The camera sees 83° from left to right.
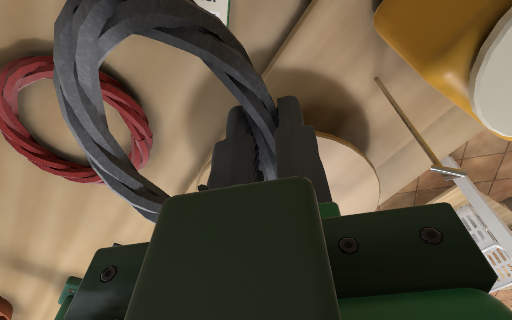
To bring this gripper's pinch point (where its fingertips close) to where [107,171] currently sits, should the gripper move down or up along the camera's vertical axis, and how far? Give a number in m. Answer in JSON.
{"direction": "down", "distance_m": 0.026}

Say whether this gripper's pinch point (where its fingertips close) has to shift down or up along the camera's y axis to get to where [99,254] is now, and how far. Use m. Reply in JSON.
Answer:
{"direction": "down", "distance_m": 0.046}

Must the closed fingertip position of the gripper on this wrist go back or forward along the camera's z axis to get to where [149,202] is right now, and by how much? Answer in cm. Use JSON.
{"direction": "forward", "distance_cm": 1.9}

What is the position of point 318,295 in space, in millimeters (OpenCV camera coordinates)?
(8, 18, 39)

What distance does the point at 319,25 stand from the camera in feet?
0.80

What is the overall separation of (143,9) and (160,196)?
0.12 meters

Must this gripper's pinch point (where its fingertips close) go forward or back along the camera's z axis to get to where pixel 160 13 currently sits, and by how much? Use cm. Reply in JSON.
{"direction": "back", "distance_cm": 5.3}

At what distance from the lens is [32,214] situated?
43.0cm

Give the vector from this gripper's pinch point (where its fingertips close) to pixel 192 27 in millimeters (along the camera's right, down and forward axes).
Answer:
(-30, -30, -47)

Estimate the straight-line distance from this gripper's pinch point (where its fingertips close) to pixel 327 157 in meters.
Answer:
0.13

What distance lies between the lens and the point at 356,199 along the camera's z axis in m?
0.31

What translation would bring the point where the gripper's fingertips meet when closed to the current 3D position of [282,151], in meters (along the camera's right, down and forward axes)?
(0.004, 0.017, -0.043)

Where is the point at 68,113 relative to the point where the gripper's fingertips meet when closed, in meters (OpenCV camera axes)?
(-0.092, -0.001, -0.024)

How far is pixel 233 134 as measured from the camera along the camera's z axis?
129 mm

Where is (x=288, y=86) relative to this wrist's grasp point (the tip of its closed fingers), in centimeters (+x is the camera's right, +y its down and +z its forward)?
(2.5, -5.1, 12.2)

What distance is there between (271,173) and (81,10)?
0.11 meters

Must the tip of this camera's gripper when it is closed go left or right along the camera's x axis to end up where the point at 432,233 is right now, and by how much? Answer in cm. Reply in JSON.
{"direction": "right", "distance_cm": 3.3}

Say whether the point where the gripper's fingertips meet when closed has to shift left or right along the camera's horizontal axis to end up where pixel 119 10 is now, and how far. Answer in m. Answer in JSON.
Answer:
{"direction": "left", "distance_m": 0.056}

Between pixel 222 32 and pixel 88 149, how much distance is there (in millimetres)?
89

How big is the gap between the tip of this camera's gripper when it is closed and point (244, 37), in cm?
14.3
